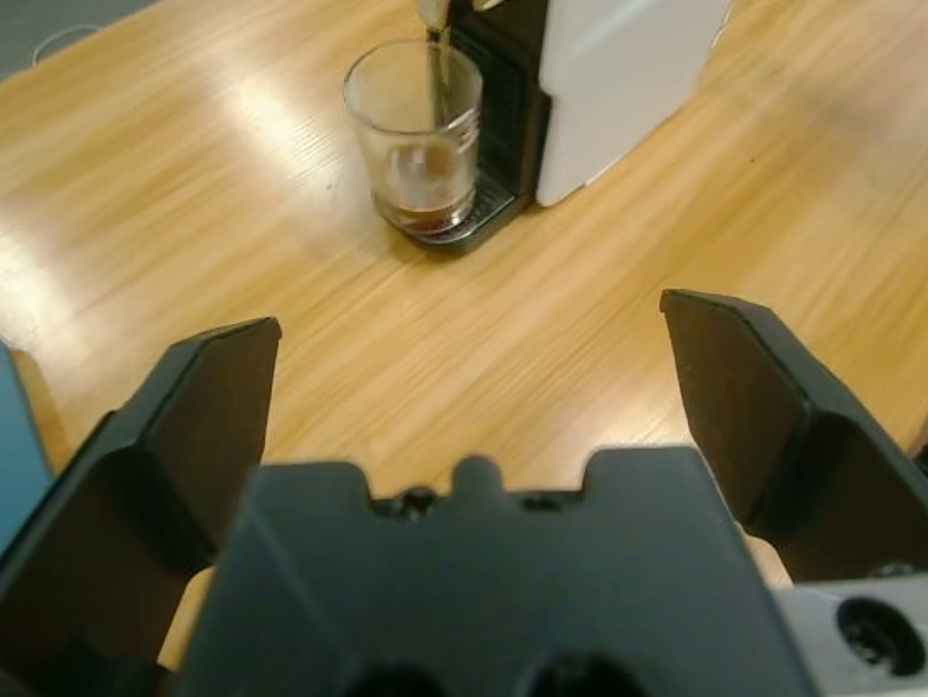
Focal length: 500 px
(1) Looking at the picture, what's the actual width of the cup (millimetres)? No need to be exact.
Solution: about 65 mm
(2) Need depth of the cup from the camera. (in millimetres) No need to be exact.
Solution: about 303 mm
